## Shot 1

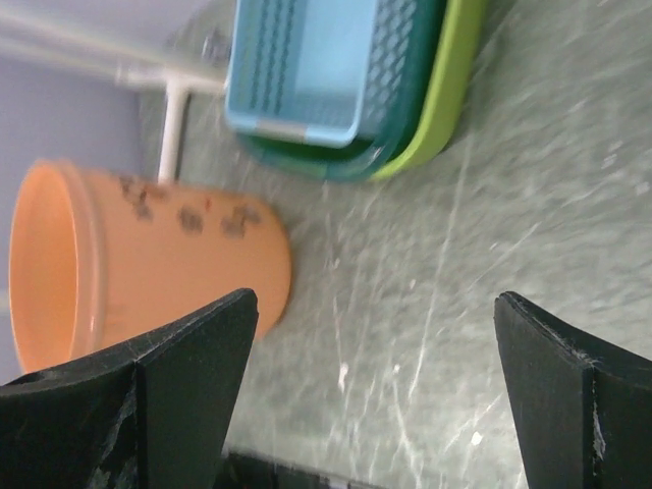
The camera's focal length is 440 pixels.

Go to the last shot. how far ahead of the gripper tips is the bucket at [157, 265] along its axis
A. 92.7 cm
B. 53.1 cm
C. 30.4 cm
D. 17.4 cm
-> D
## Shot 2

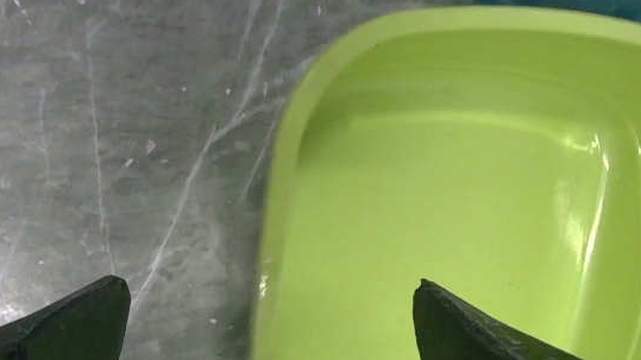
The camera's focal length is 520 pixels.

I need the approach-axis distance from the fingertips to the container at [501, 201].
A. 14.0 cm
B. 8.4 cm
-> A
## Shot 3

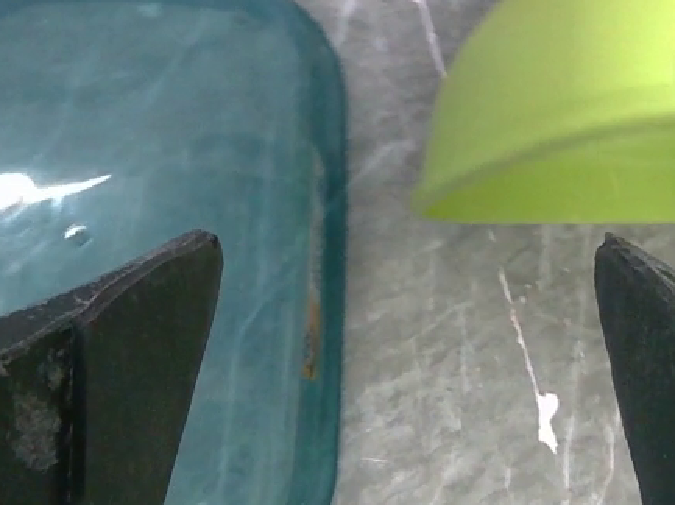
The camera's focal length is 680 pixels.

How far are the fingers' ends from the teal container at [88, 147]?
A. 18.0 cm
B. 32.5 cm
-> B
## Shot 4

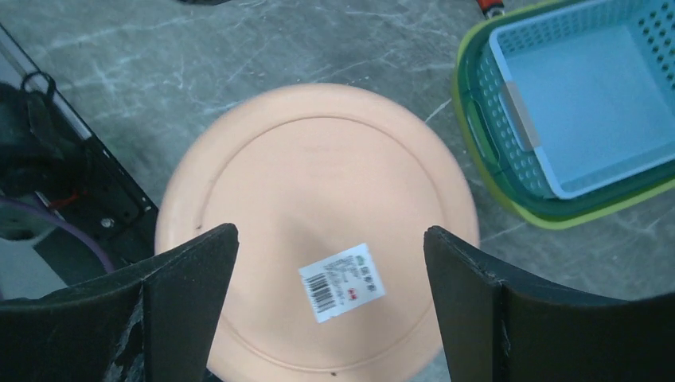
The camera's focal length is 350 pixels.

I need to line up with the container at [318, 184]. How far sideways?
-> Left by 0.9 cm.
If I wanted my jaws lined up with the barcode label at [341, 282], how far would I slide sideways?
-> Right by 0.4 cm.
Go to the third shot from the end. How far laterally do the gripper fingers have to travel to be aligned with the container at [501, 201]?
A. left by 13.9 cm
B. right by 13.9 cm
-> B
